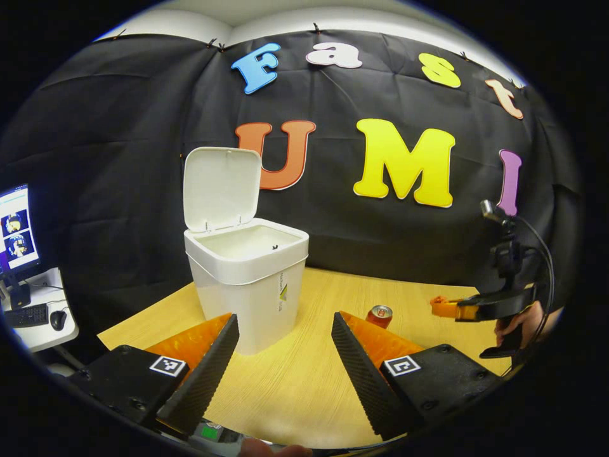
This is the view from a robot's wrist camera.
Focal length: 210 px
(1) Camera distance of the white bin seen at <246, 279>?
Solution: About 0.274 m.
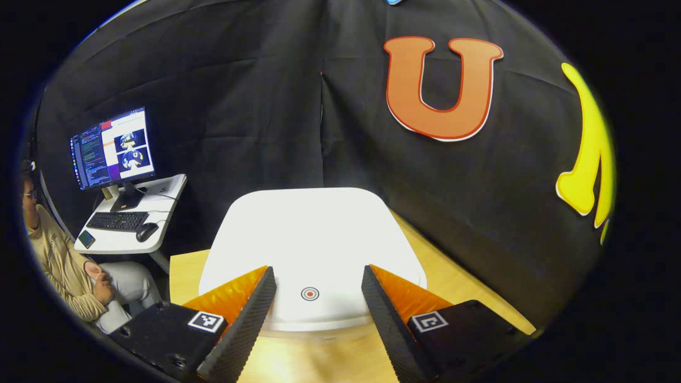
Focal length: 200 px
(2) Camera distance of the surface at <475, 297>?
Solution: About 0.344 m.
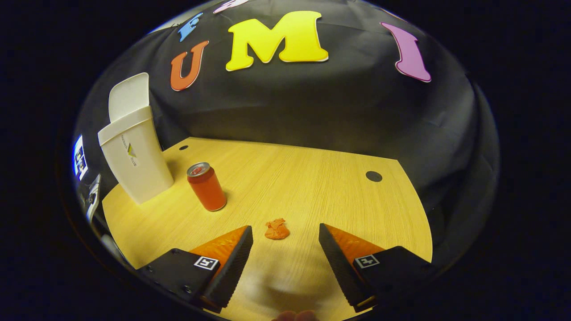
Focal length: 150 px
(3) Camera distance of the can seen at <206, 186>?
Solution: About 0.239 m.
